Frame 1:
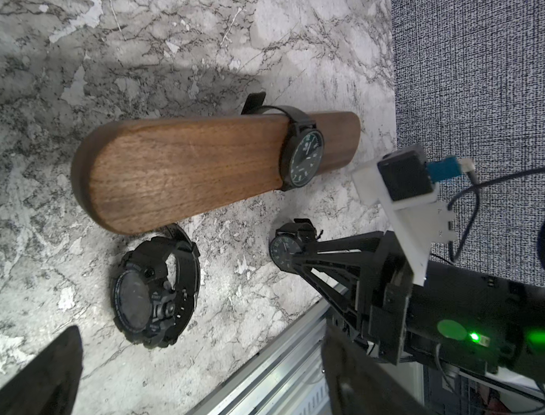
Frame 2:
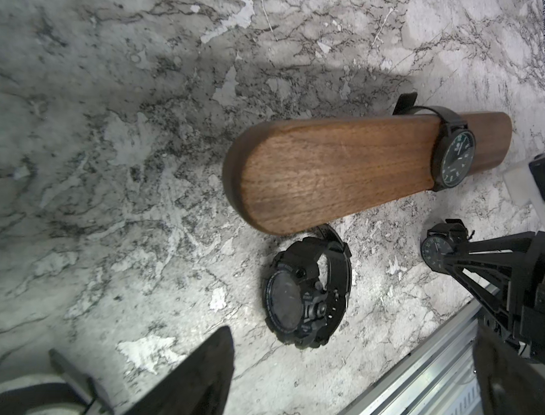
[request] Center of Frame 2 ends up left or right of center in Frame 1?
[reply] left
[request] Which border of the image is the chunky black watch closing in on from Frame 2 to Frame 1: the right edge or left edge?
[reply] left edge
